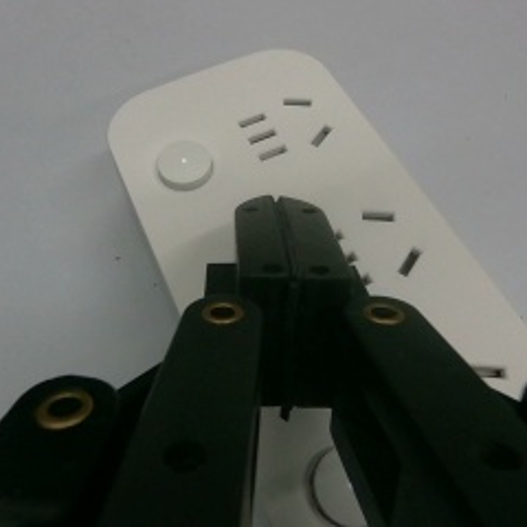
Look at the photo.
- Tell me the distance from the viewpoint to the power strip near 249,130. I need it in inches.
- 5.2 in
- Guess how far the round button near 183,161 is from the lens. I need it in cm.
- 12.6 cm
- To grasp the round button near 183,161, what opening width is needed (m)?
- 0.014 m
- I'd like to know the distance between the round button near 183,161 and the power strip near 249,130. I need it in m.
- 0.021 m
